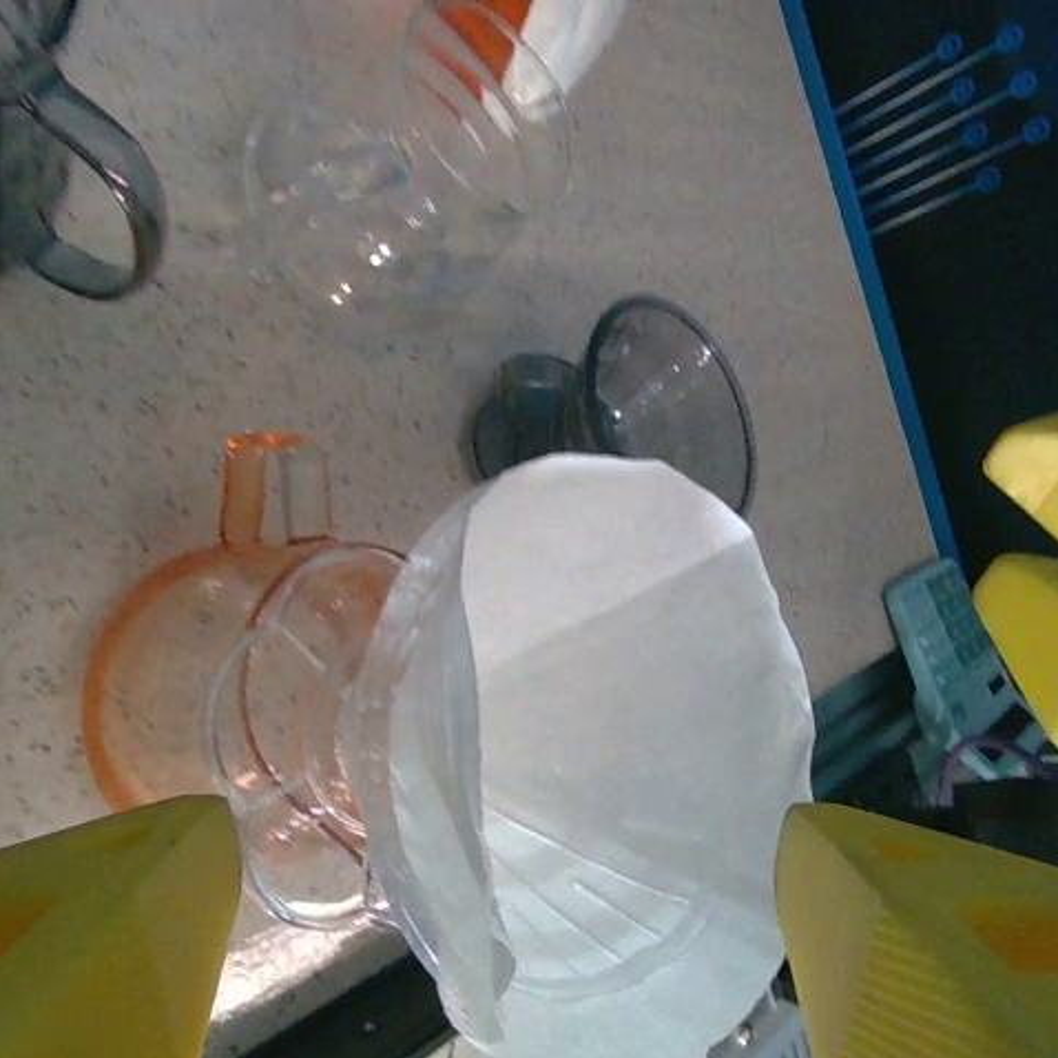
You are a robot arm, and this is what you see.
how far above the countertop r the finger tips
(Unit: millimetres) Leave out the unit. 207
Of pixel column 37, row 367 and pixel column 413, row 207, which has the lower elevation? pixel column 37, row 367
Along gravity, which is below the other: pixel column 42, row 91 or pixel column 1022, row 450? pixel column 42, row 91
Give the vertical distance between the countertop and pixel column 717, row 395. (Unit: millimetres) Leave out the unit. 73
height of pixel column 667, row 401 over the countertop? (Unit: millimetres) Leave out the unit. 53
